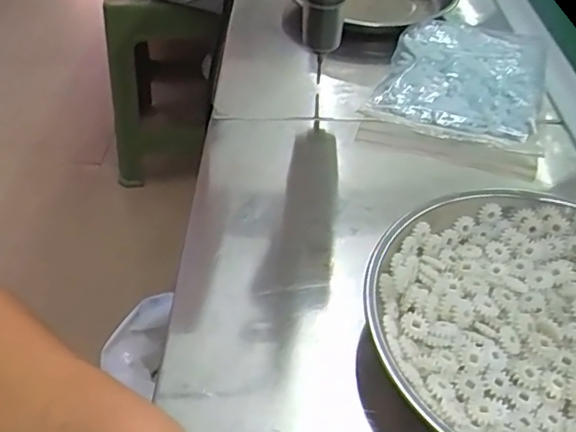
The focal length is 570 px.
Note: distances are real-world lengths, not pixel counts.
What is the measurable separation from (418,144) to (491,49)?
14.0 centimetres

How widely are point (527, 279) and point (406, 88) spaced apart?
0.709ft

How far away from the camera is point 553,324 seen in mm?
316

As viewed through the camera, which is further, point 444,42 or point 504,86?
point 444,42

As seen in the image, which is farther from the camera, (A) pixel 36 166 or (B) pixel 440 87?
(A) pixel 36 166

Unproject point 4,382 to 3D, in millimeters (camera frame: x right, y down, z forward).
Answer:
(-106, 62, 212)

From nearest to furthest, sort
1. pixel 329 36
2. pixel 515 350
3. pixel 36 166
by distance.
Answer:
pixel 515 350 → pixel 329 36 → pixel 36 166

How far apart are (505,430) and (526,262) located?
4.22 inches

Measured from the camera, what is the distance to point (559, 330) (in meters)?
0.313

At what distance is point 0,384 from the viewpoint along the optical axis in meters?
0.213

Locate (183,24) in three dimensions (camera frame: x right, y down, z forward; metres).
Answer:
(-0.207, -0.378, 1.124)

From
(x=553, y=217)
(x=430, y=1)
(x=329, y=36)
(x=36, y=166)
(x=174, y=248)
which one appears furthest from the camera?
(x=36, y=166)

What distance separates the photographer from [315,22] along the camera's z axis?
0.455 m

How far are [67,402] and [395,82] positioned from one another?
393mm

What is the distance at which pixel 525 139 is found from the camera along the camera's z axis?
451mm

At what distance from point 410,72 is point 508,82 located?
83 mm

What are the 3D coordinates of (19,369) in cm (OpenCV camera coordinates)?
(-10.1, 5.8, 21.4)

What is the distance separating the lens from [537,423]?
0.939 feet

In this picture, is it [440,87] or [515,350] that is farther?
[440,87]

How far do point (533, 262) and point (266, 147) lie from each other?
232mm

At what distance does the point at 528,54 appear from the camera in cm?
51.9

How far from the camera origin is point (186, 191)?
1.352 meters

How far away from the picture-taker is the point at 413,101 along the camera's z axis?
478 millimetres
